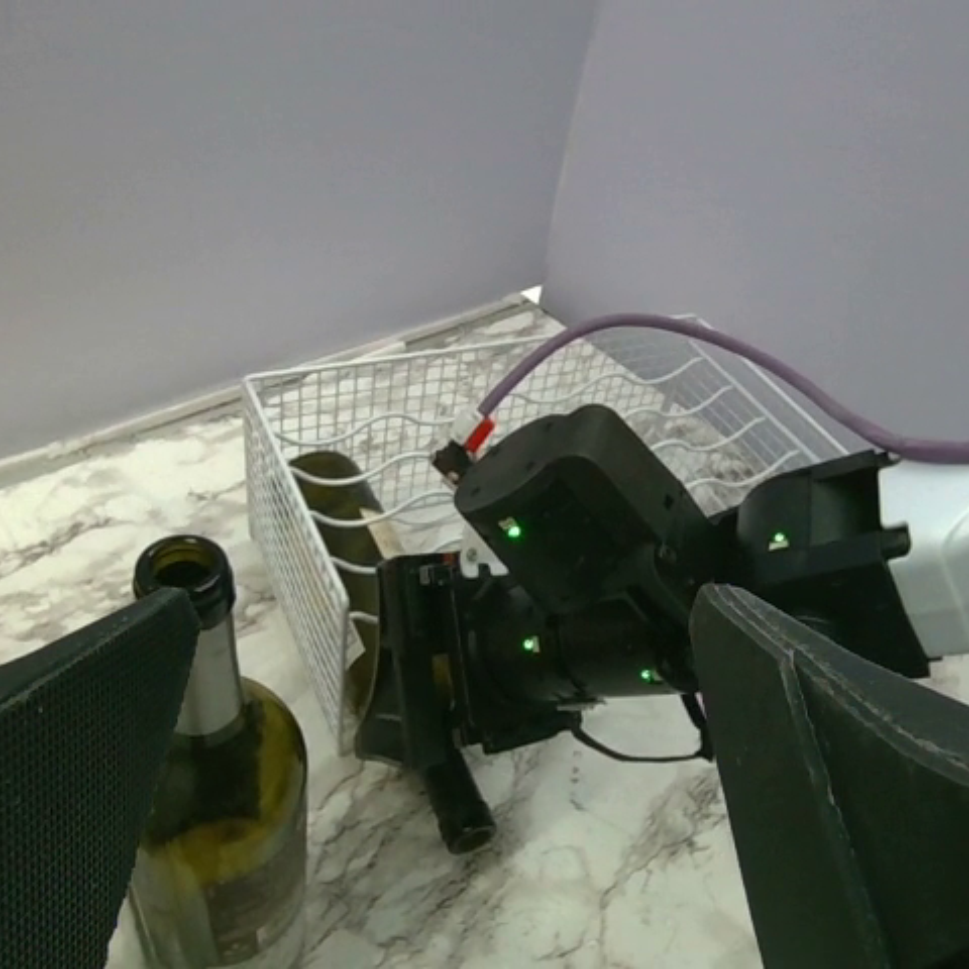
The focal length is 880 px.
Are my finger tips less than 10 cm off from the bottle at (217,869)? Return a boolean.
False
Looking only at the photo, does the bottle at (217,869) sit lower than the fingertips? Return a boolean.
True
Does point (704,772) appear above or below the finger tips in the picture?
Below
